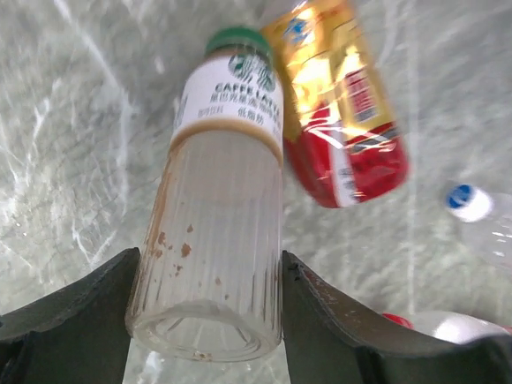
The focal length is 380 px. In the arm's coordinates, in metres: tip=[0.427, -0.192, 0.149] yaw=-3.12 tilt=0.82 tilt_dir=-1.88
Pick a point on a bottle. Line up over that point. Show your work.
Bottle: pixel (508, 234)
Going straight down, the gripper lands at: (210, 258)
Error right in the image ≈ 0.313 m
Error up in the image ≈ -0.024 m (measured parallel to the ground, though from here the point appears above the landing spot)
Image right, in the arm's axes = (cos(yaw), sin(yaw)) = (cos(-3.12), sin(-3.12)) = (-1.000, -0.022)
Image up, in the arm's axes = (-sin(yaw), cos(yaw)) = (0.022, -1.000)
Move = error right · image right + error up · image up = 0.313 · (-1.000, -0.022) + (-0.024) · (0.022, -1.000) = (-0.314, 0.017) m
Target = tip + move = (0.427, -0.192) + (-0.314, 0.017) = (0.113, -0.175) m
Length of the move = √((-0.314)² + 0.017²) = 0.314 m
Lined up before the move (within 0.02 m)? 0.314 ≥ 0.02, so no
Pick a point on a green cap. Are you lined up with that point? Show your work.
Green cap: pixel (236, 35)
Going straight down, the gripper lands at: (210, 258)
Error right in the image ≈ 0.032 m
Error up in the image ≈ 0.104 m
Image right, in the arm's axes = (cos(yaw), sin(yaw)) = (cos(-3.12), sin(-3.12)) = (-1.000, -0.022)
Image up, in the arm's axes = (-sin(yaw), cos(yaw)) = (0.022, -1.000)
Move = error right · image right + error up · image up = 0.032 · (-1.000, -0.022) + 0.104 · (0.022, -1.000) = (-0.030, -0.105) m
Target = tip + move = (0.427, -0.192) + (-0.030, -0.105) = (0.397, -0.297) m
Length of the move = √((-0.030)² + (-0.105)²) = 0.109 m
Lined up (within 0.02 m)? 0.109 ≥ 0.02, so no
